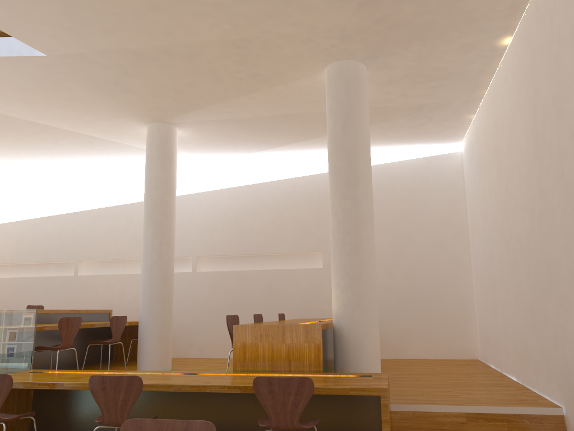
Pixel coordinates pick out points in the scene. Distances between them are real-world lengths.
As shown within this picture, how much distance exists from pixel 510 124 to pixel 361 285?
6.86ft

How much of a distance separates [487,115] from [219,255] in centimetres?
462

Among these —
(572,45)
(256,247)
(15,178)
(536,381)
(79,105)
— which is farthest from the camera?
(15,178)

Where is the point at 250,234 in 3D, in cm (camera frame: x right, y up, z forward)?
(-61, -31, 820)

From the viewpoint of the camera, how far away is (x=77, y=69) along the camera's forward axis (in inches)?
211

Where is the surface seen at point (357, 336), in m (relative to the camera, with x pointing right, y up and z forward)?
(0.63, -1.08, 4.44)

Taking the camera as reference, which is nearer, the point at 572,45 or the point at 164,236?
the point at 572,45

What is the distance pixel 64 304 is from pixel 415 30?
731cm

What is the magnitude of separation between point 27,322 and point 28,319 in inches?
1.4

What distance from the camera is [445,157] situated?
25.5ft

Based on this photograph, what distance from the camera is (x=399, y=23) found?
4296 mm

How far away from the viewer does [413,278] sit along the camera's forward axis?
7539 millimetres

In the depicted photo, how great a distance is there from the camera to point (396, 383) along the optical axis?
4934 millimetres

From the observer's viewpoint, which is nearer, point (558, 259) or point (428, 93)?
point (558, 259)

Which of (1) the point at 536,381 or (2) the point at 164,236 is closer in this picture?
(1) the point at 536,381

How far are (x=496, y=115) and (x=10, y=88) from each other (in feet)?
18.3

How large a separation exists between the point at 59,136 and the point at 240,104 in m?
3.20

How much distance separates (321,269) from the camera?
7850 millimetres

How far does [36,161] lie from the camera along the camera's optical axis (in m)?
8.52

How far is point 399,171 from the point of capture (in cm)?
788

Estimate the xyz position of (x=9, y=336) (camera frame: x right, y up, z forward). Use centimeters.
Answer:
(-259, -112, 463)

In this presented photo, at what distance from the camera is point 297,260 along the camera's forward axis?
8.18 meters

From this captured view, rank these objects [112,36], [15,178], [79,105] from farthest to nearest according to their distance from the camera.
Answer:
[15,178], [79,105], [112,36]
